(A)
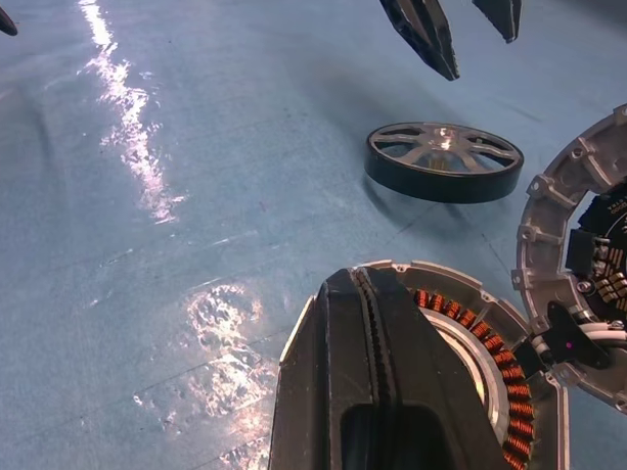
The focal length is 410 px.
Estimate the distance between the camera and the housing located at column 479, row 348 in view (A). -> about 5.6 inches
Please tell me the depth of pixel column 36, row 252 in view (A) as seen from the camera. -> about 7.7 inches
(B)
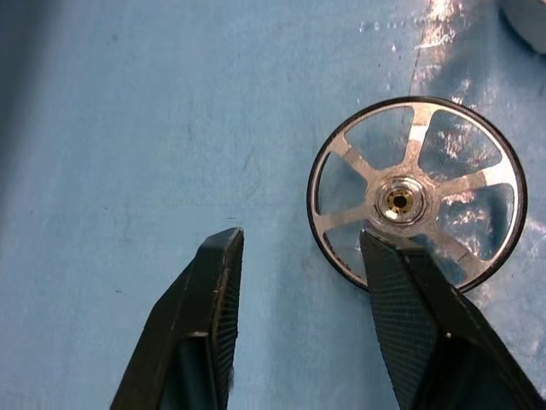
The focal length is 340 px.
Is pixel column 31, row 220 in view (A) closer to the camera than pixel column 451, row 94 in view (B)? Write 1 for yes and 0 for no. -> 0
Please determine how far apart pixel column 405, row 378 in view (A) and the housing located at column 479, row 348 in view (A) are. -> about 3.7 inches
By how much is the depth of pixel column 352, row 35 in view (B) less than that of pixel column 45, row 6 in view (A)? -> 7.4 inches
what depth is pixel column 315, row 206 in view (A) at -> about 8.7 inches
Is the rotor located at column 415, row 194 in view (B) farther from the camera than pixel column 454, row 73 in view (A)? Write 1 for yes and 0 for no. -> 0
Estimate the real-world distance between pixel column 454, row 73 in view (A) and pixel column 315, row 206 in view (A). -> about 4.0 inches
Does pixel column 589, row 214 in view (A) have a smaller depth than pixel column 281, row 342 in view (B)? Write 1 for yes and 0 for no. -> 1
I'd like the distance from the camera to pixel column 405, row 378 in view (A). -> about 2.5 inches
